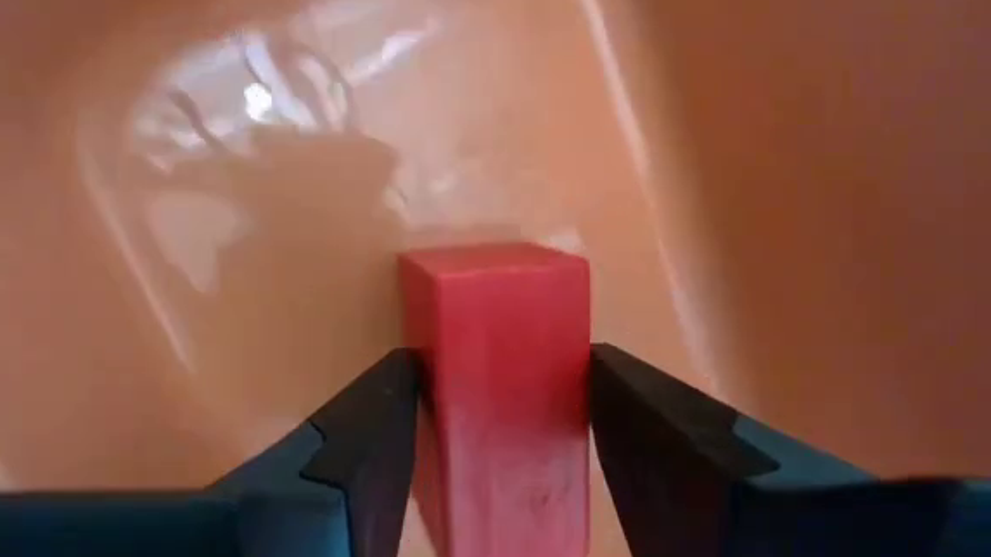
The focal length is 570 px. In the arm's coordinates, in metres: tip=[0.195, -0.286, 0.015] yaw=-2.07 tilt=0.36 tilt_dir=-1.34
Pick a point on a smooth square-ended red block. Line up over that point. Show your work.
Smooth square-ended red block: at (497, 296)
Where the gripper would land: (494, 368)
Offset right in the picture ≈ -0.006 m
Offset up in the picture ≈ 0.017 m
Picture right, in the arm's axes = (cos(yaw), sin(yaw)) = (cos(-2.07), sin(-2.07)) = (-0.479, -0.878)
Picture up, in the arm's axes = (-sin(yaw), cos(yaw)) = (0.878, -0.479)
Move = offset right × picture right + offset up × picture up = -0.006 × (-0.479, -0.878) + 0.017 × (0.878, -0.479) = (0.018, -0.003) m
Goal = tip + move = (0.195, -0.286) + (0.018, -0.003) = (0.213, -0.289) m
Distance to move = √(0.018² + (-0.003)²) = 0.018 m
Lined up before moving (within 0.02 m)? 0.018 < 0.02, so yes
